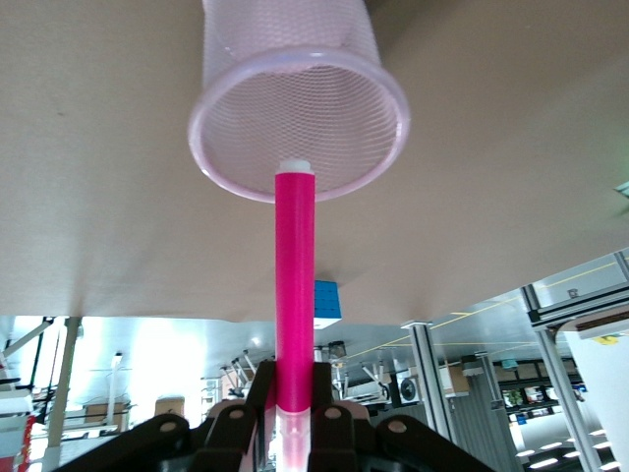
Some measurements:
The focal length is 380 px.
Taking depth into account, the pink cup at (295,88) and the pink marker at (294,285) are 10.9 centimeters apart.
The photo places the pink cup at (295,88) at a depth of 19.4 centimeters.
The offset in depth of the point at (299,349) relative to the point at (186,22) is -5.6 centimeters.
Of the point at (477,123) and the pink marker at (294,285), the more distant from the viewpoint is the point at (477,123).
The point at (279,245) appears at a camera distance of 14.0 centimeters.
